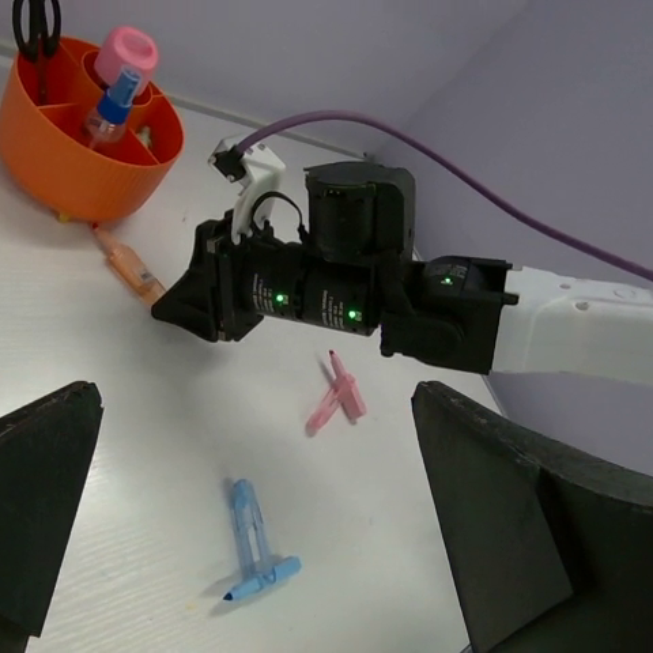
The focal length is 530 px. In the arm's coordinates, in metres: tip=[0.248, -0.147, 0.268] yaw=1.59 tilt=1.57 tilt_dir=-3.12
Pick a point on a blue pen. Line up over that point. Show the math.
Blue pen: pixel (261, 574)
Where the gripper would land: (13, 586)
Gap right in the picture ~ 0.171 m
Gap up in the picture ~ 0.030 m
Picture right, in the arm's axes = (cos(yaw), sin(yaw)) = (cos(1.59), sin(1.59)) = (-0.019, 1.000)
Picture up, in the arm's axes = (-sin(yaw), cos(yaw)) = (-1.000, -0.019)
Move = gap right * picture right + gap up * picture up = 0.171 * (-0.019, 1.000) + 0.030 * (-1.000, -0.019) = (-0.033, 0.170) m
Target = tip + move = (0.248, -0.147) + (-0.033, 0.170) = (0.215, 0.023) m
Length of the move = sqrt((-0.033)**2 + 0.170**2) = 0.173 m
Lined up already (within 0.02 m)? 0.173 >= 0.02, so no
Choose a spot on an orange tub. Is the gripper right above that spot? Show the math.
Orange tub: pixel (95, 187)
Where the gripper would land: (13, 586)
Gap right in the picture ~ -0.036 m (as if seen from straight overhead; perspective puts the point's pixel right of the landing spot)
Gap up in the picture ~ 0.292 m
Picture right, in the arm's axes = (cos(yaw), sin(yaw)) = (cos(1.59), sin(1.59)) = (-0.019, 1.000)
Picture up, in the arm's axes = (-sin(yaw), cos(yaw)) = (-1.000, -0.019)
Move = gap right * picture right + gap up * picture up = -0.036 * (-0.019, 1.000) + 0.292 * (-1.000, -0.019) = (-0.291, -0.042) m
Target = tip + move = (0.248, -0.147) + (-0.291, -0.042) = (-0.043, -0.189) m
Length of the move = sqrt((-0.291)**2 + (-0.042)**2) = 0.294 m
Lined up (within 0.02 m)? 0.294 >= 0.02, so no
